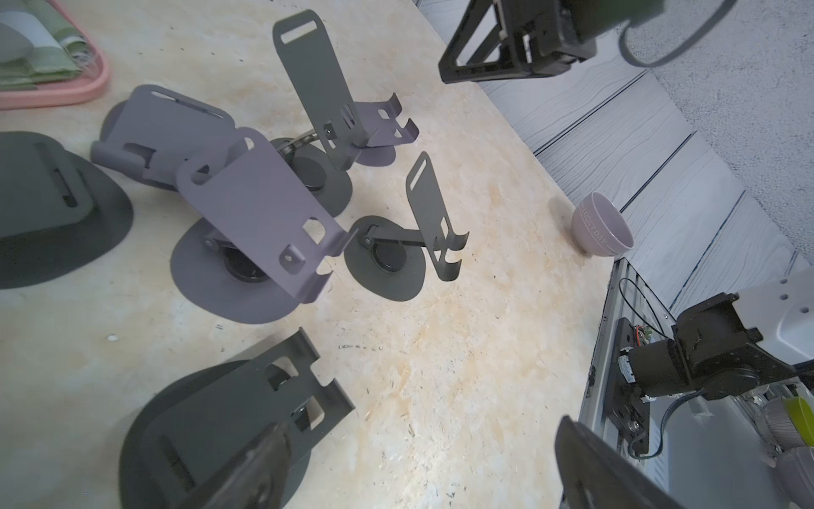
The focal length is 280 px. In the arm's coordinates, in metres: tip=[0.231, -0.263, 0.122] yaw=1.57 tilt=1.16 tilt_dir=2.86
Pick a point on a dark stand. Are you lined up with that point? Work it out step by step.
Dark stand: at (211, 436)
Spot straight below the gripper: (321, 454)
Gap right in the image ≈ -0.059 m
Gap up in the image ≈ 0.003 m
Image right, in the arm's axes = (cos(yaw), sin(yaw)) = (cos(1.57), sin(1.57)) = (0.001, 1.000)
Image up, in the arm's axes = (-sin(yaw), cos(yaw)) = (-1.000, 0.001)
Move = gap right × image right + gap up × image up = -0.059 × (0.001, 1.000) + 0.003 × (-1.000, 0.001) = (-0.003, -0.059) m
Goal = tip + move = (0.231, -0.263) + (-0.003, -0.059) = (0.228, -0.322) m
Length of the move = √((-0.003)² + (-0.059)²) = 0.059 m
Lined up (within 0.02 m)? 0.059 ≥ 0.02, so no
